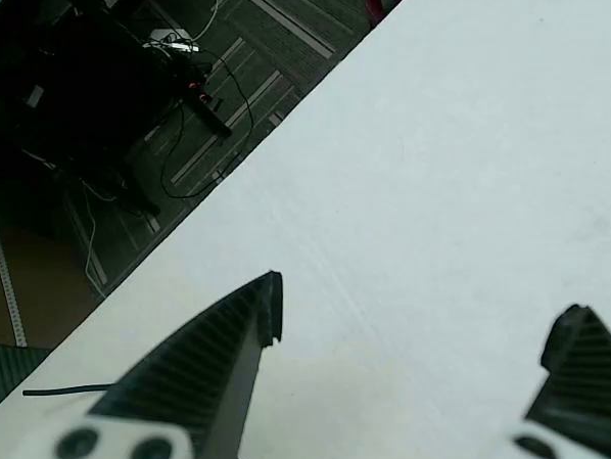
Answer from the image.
Prompt: Depth estimate for the surface at (453, 309), please. Measure in mm.
Response: about 262 mm

Prompt: The surface at (295, 381) is it farther from camera than the surface at (12, 310)?
Response: no

Prompt: the depth at the surface at (354, 221)? Measure in mm.
Response: about 308 mm

Prompt: how far apart the surface at (121, 260) and the surface at (12, 310)
Measure in mm.
Response: about 367 mm

Prompt: Which is nearer to us in this shot, the surface at (545, 453) or the surface at (121, 260)?
Response: the surface at (545, 453)

Prompt: Looking at this photo, what's the depth of the surface at (574, 222)? Measure in mm.
Response: about 248 mm

